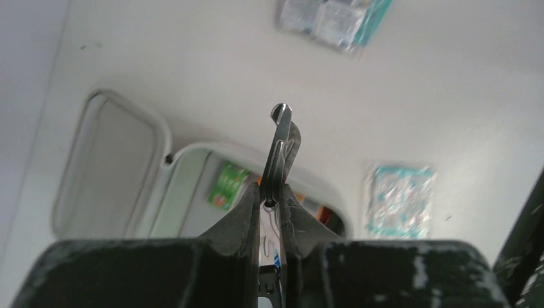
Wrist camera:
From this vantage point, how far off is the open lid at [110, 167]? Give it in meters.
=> The camera is 0.362 meters from the open lid at [110, 167].
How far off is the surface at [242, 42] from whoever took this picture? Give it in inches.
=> I'd estimate 15.1 inches.
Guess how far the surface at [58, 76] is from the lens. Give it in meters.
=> Roughly 0.444 meters from the viewpoint.
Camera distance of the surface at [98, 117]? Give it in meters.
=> Approximately 0.391 meters.
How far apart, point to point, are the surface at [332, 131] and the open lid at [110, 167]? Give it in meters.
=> My estimate is 0.297 meters.
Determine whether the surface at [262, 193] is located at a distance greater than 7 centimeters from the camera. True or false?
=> true
